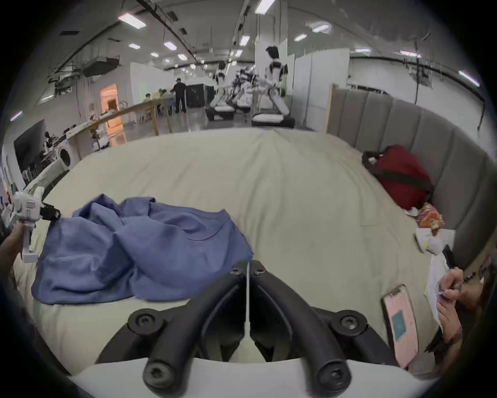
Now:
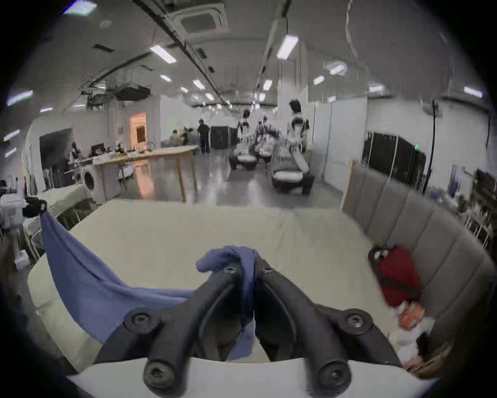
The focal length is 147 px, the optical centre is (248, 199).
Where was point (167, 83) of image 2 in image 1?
[136, 51]
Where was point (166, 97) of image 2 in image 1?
[136, 64]
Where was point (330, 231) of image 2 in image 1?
[315, 143]
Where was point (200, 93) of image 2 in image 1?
[172, 56]
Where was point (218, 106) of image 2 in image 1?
[192, 66]
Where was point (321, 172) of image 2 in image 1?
[303, 119]
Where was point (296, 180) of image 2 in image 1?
[277, 120]
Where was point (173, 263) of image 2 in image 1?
[139, 174]
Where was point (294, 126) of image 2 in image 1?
[272, 70]
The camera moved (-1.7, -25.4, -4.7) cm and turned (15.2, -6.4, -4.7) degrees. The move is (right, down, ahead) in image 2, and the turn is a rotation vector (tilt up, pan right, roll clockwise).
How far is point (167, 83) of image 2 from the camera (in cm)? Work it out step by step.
In image 1: (136, 51)
Lens distortion: too large to triangulate
Depth by eye ≈ 541.5 cm
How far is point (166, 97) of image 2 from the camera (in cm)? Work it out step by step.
In image 1: (136, 64)
Lens distortion: too large to triangulate
Depth by eye ≈ 513.4 cm
